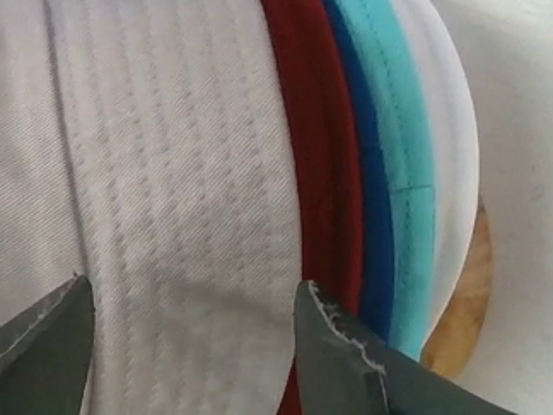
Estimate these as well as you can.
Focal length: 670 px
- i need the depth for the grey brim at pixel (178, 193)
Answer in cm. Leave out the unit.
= 15.5
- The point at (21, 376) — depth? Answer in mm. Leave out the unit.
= 93
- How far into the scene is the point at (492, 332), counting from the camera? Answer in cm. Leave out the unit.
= 27.3
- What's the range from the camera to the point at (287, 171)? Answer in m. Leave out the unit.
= 0.159
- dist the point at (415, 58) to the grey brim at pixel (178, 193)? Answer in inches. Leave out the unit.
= 3.1
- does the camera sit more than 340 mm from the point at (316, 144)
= nope
